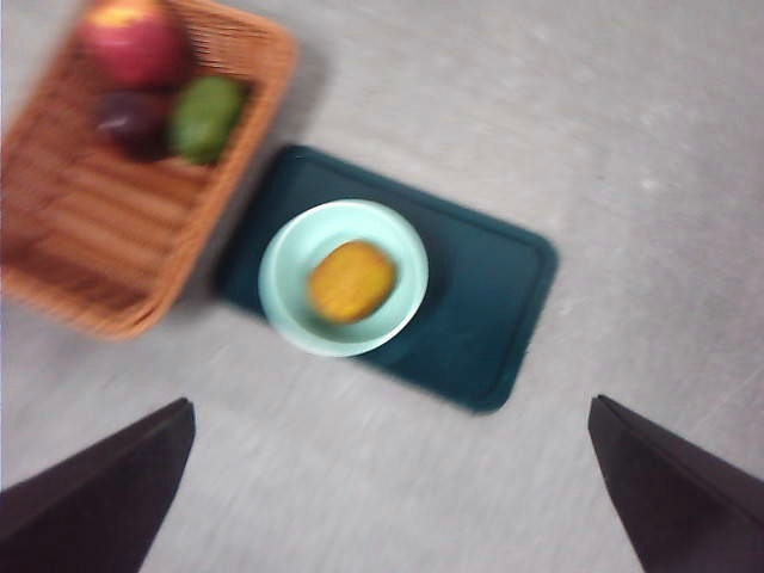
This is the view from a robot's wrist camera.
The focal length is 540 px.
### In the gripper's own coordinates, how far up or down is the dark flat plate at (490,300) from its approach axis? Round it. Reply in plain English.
Move the gripper 0.10 m down.

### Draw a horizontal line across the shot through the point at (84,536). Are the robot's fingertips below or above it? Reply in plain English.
In the shot, the robot's fingertips are above the point at (84,536).

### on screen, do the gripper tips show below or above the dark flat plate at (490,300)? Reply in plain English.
The gripper tips appear below the dark flat plate at (490,300) in the camera image.

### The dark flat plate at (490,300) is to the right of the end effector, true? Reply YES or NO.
YES

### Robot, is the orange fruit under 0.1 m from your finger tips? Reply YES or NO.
NO

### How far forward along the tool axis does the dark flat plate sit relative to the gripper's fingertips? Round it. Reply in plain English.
It's 0.31 m.

